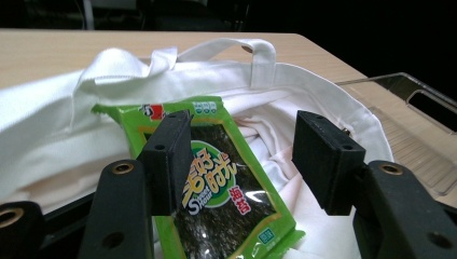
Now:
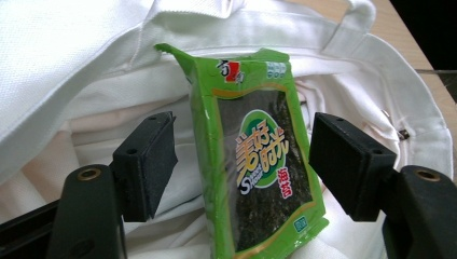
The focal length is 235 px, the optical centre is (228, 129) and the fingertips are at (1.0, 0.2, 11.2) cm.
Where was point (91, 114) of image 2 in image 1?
[41, 178]
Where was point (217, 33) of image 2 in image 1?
[150, 93]
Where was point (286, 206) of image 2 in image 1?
[246, 221]
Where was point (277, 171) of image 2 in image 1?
[229, 190]
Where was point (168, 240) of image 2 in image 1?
out of view
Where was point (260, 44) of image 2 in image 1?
[193, 95]
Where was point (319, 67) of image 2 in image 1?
[253, 100]
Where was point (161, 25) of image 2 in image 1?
[93, 94]
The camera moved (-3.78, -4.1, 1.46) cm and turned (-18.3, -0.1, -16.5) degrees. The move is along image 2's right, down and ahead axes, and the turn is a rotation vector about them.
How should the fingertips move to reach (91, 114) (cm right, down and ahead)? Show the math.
Same point in image 1: (41, 178)
Lens distortion: small
With the camera's turn undone = (41, 178) rotated by (18.3, 0.1, 16.5) degrees = (42, 47)
Parallax in y = 47 - 114 = -67 px
Pixels from centre = 47 - 129 = -82 px
Depth = (focal length * move down - pixels from centre * move ahead) / parallax = (235 * (-4.1) - (-82) * 1.46) / (-67) = (-963.5 - (-119.72)) / (-67) = -843.78 / (-67) = 12.6 cm
Right of the camera = (x - centre x) * depth / focal length = (91 - 228) * 12.6 / 235 = -7.3 cm
Down from the camera = (y - centre y) * depth / focal length = (114 - 129) * 12.6 / 235 = -0.8 cm
Offset = (right, down, depth) - fingertips = (-7.3, -0.8, 12.6) - (1.0, 0.2, 11.2) = (-8.3, -1.0, 1.4) cm
Between the fingers? no
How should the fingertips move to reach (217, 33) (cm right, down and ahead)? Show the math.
Same point in image 1: (150, 93)
Lens distortion: small
With the camera's turn undone = (150, 93) rotated by (18.3, 0.1, 16.5) degrees = (167, -14)
Parallax in x = 167 - 217 = -50 px
Pixels from centre = 167 - 228 = -61 px
Depth = (focal length * move right - pixels from centre * move ahead) / parallax = (235 * (-3.78) - (-61) * 1.46) / (-50) = (-888.3 - (-89.06)) / (-50) = -799.24 / (-50) = 16.0 cm
Right of the camera = (x - centre x) * depth / focal length = (217 - 228) * 16.0 / 235 = -0.7 cm
Down from the camera = (y - centre y) * depth / focal length = (33 - 129) * 16.0 / 235 = -6.5 cm
Offset = (right, down, depth) - fingertips = (-0.7, -6.5, 16.0) - (1.0, 0.2, 11.2) = (-1.7, -6.7, 4.8) cm
Between the fingers? no
